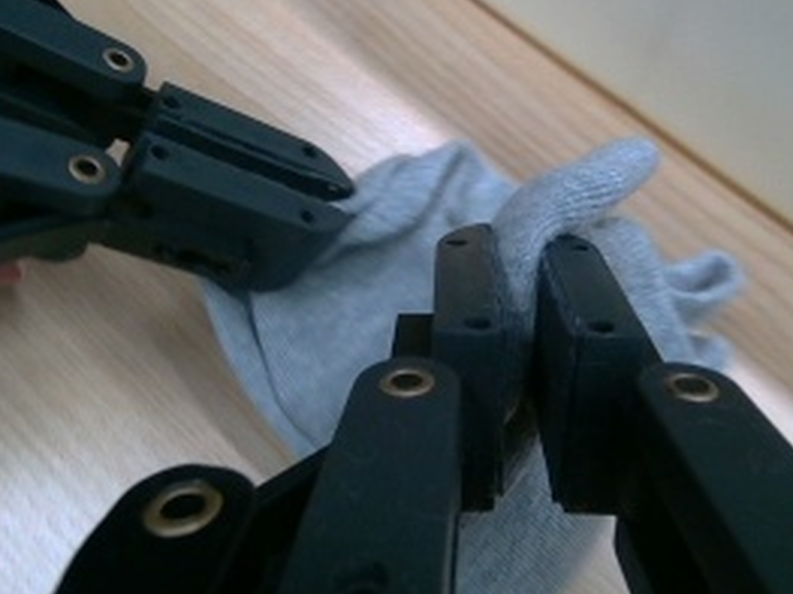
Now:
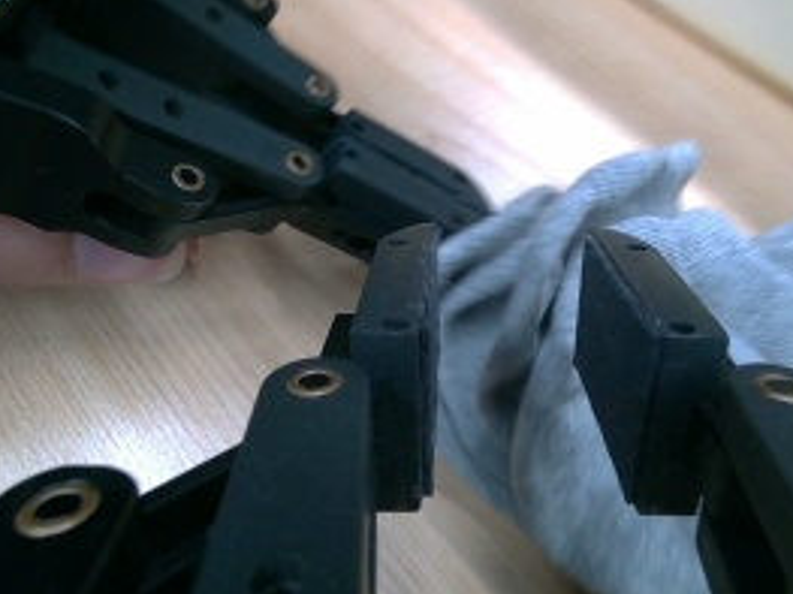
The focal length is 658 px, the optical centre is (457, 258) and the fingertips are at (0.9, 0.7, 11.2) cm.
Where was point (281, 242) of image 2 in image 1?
[104, 264]
